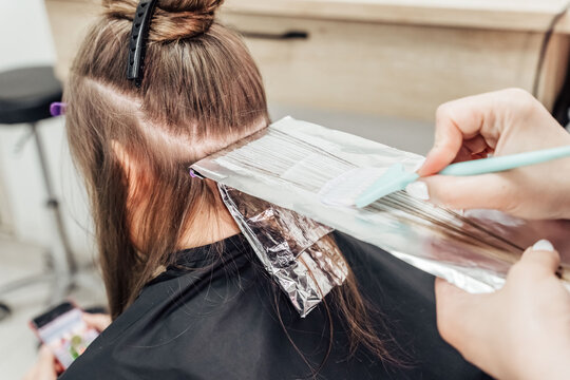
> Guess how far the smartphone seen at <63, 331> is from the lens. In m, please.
1.5 meters or so.
